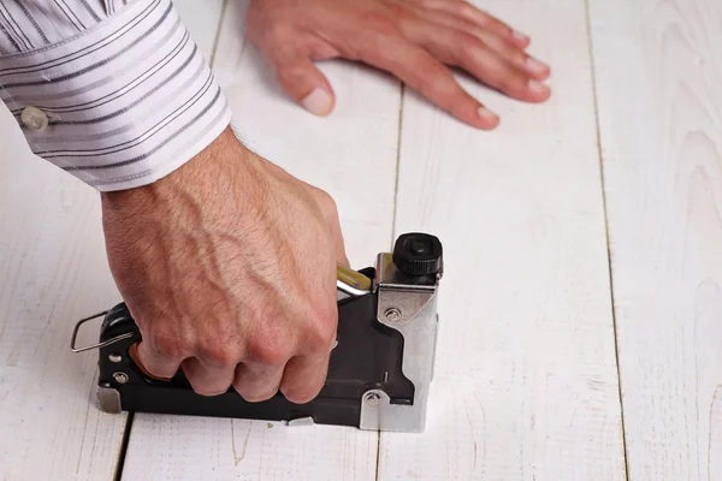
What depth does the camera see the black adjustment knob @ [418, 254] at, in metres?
roughly 0.73 metres
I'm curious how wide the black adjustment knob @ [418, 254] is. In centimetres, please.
roughly 2 centimetres
